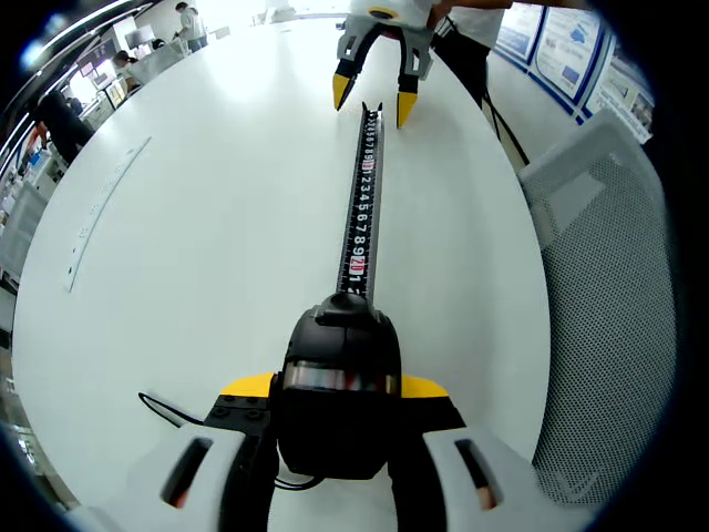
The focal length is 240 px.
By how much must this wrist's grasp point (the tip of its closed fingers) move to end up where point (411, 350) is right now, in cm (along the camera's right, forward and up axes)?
(4.2, 3.2, 0.5)

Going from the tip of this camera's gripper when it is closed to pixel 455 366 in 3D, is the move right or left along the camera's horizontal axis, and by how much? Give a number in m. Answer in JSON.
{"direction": "right", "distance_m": 0.075}

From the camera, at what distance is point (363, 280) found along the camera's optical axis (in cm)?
15.8

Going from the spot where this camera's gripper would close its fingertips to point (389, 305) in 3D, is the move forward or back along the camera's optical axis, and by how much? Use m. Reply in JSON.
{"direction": "forward", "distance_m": 0.044}

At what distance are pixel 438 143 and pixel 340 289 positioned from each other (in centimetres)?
21.3

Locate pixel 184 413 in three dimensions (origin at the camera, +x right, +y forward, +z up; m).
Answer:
(-0.121, 0.120, -0.107)

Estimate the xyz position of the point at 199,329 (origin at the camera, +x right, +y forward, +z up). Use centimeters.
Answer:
(-10.8, 14.7, -4.4)

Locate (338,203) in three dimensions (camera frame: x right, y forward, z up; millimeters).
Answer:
(-5, 191, 57)

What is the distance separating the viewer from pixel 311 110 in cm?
25.2

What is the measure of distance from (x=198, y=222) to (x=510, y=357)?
0.961ft

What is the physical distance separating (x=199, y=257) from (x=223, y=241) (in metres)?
0.025

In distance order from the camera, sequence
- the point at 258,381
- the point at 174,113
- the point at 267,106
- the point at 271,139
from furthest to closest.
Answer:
the point at 174,113 → the point at 267,106 → the point at 271,139 → the point at 258,381

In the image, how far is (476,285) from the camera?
6.55 inches

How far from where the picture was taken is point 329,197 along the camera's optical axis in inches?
7.58

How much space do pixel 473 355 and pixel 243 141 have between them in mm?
314

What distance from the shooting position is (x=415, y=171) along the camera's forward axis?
210 millimetres

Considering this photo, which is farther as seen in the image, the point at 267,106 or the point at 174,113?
the point at 174,113

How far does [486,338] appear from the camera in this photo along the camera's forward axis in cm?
15.0

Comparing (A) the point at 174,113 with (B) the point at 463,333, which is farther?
(A) the point at 174,113

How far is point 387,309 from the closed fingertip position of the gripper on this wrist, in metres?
0.059

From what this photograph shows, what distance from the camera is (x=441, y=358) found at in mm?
145

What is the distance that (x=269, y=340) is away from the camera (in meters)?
0.147

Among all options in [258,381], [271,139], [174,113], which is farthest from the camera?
[174,113]

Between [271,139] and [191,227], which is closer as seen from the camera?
[191,227]

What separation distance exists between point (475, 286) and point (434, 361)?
0.228ft

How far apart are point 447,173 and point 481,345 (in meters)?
0.170

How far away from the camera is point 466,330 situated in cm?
15.3
